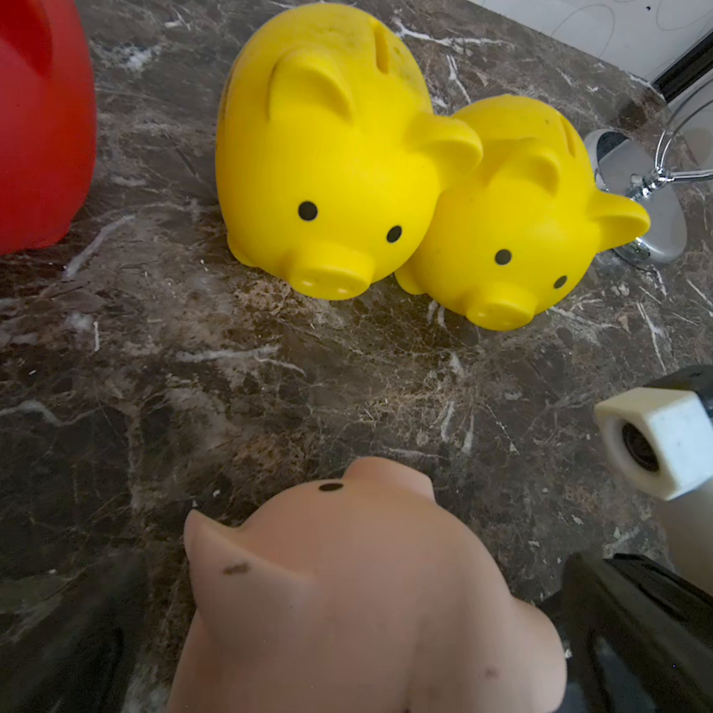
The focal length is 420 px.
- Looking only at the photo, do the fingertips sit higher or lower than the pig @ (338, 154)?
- lower
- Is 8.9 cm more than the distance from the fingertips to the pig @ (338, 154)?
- no
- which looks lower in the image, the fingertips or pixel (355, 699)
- pixel (355, 699)
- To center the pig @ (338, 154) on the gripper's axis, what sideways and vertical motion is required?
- left by 0.5 cm, then up by 7.7 cm
